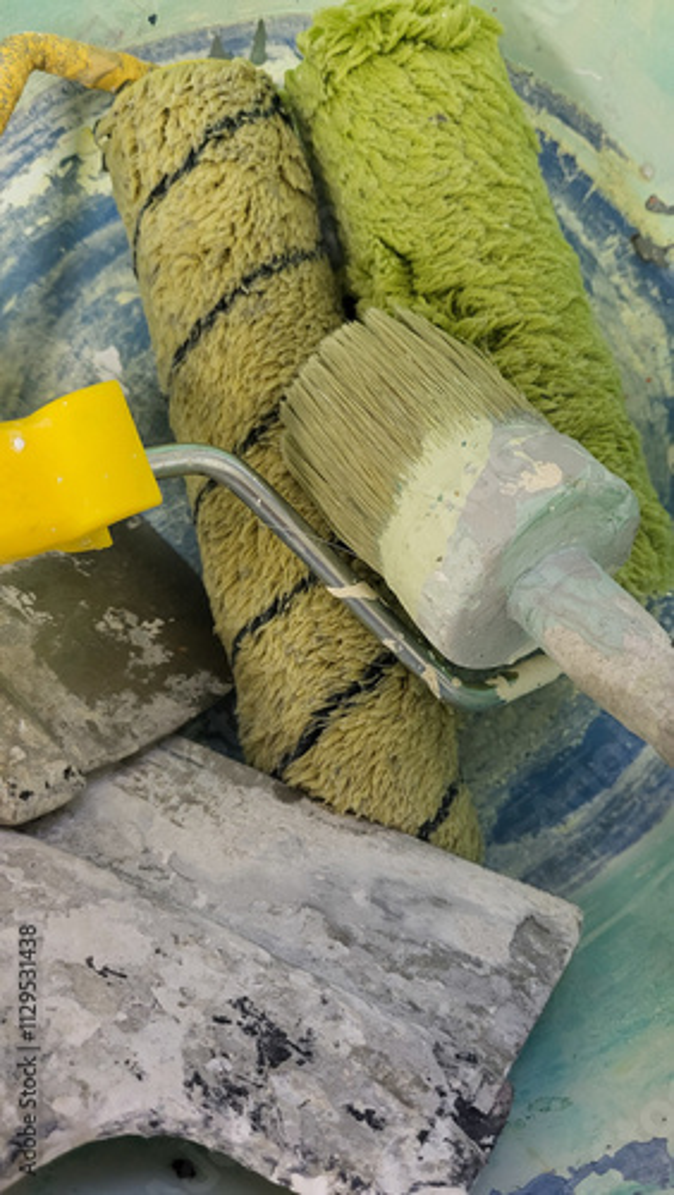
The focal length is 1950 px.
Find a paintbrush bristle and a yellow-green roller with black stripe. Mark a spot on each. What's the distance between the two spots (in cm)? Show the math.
Paintbrush bristle: pixel (383, 417), depth ~ 53.7 cm
Yellow-green roller with black stripe: pixel (228, 397), depth ~ 57.2 cm
Gap in the image plane ~ 4.6 cm
Depth gap = 57.2 - 53.7 = 3.5 cm
Total distance = sqrt(gap in the image plane**2 + depth gap**2) = sqrt(4.6**2 + 3.5**2) = 5.8 cm
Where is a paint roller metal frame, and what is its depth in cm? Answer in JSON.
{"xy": [352, 589], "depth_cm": 55.8}
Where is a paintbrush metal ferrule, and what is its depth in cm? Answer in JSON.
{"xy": [495, 531], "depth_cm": 50.4}
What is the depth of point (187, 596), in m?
0.622
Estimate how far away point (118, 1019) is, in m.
0.465
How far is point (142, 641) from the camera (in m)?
0.594
